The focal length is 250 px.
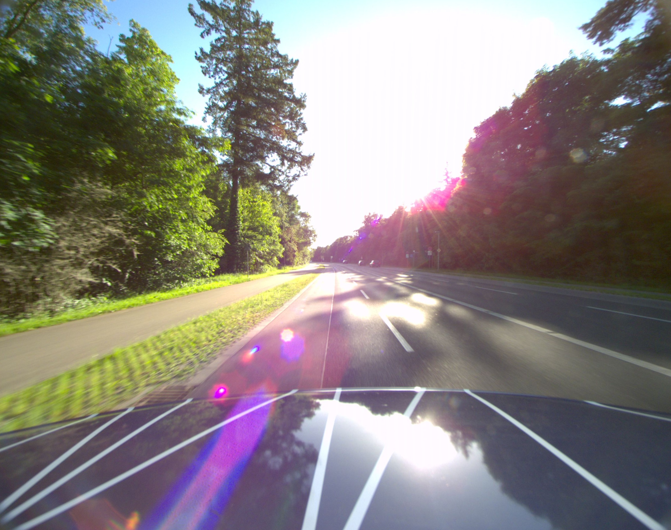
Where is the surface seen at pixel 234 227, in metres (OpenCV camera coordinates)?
(-9.30, -3.43, 23.05)

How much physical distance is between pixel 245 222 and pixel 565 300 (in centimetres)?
2499

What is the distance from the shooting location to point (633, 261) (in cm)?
1453

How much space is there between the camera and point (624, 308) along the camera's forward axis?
23.8ft

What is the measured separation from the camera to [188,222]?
41.9 feet

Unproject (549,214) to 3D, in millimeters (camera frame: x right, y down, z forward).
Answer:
(18013, -4270, 20616)

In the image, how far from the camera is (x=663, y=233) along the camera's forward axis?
11809 mm

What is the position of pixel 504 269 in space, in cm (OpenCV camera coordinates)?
(1694, 44, 2459)

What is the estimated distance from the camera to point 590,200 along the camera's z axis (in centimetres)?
1666

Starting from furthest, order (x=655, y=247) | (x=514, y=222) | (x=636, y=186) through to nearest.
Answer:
1. (x=514, y=222)
2. (x=655, y=247)
3. (x=636, y=186)

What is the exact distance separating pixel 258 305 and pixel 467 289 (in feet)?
33.9

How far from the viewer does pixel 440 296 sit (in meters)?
10.6

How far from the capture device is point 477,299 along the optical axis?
9.60 meters

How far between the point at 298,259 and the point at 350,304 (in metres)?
49.4

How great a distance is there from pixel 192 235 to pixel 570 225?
26.3 m

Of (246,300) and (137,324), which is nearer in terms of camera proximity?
(137,324)

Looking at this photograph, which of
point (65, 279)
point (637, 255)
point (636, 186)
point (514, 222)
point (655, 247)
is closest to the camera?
point (65, 279)

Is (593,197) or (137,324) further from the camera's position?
(593,197)

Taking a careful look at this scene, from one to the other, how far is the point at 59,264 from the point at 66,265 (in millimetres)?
1561

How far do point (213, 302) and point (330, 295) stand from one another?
5089 mm

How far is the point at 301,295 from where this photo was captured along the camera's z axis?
12.4 m

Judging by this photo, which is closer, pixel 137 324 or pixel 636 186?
pixel 137 324

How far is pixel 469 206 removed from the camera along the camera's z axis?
23913mm
